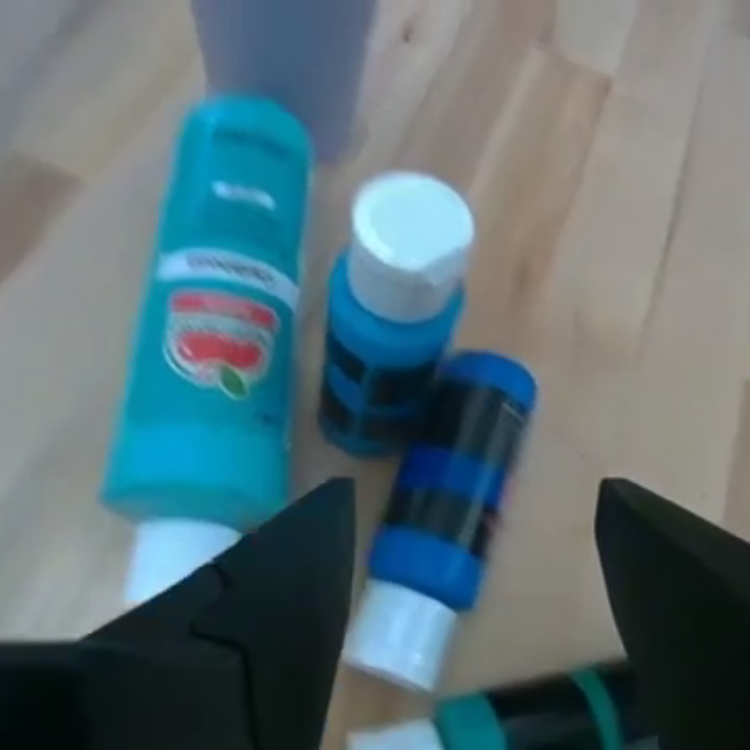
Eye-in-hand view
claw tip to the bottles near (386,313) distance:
6 cm
